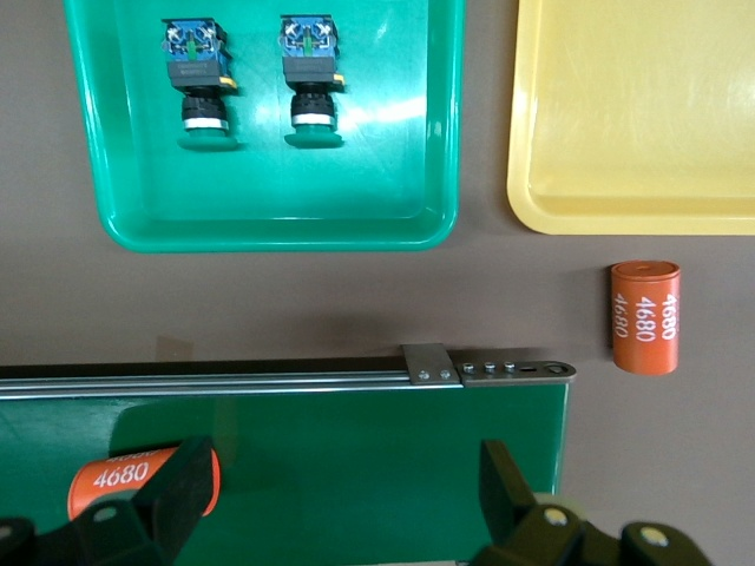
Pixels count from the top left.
- To measure how far the orange cylinder located at <643, 285> is from the gripper, holding the tape's zero end at the orange cylinder located at <643, 285>, which way would the tape run as seen from the camera, right or left?
- Left.
- Between saying the yellow tray located at <632, 118> is on the photo's right and saying it is on the photo's left, which is accurate, the first or the second?
- The first.
- Which side of the image has the orange cylinder located at <643, 285> in it, right or left?
- Right.
